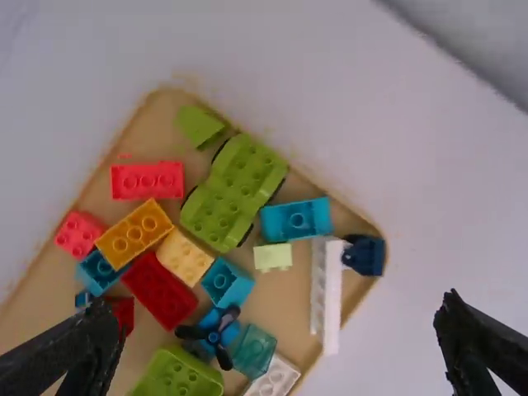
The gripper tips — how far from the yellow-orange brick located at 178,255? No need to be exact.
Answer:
about 8 inches
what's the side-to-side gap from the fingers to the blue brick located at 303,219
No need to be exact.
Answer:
1 inch to the right
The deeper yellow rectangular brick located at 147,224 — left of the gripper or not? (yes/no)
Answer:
yes
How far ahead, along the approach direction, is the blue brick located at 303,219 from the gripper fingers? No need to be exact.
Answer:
about 7 inches
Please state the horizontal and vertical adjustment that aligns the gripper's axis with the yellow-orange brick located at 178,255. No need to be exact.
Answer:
left 3 inches / down 4 inches
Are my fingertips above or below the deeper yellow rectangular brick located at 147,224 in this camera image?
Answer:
below
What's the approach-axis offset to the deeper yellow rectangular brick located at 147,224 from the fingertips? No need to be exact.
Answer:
about 7 inches
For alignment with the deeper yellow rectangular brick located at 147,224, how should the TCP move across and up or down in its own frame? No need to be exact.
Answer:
left 4 inches / down 3 inches
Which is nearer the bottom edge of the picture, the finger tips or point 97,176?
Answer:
the finger tips
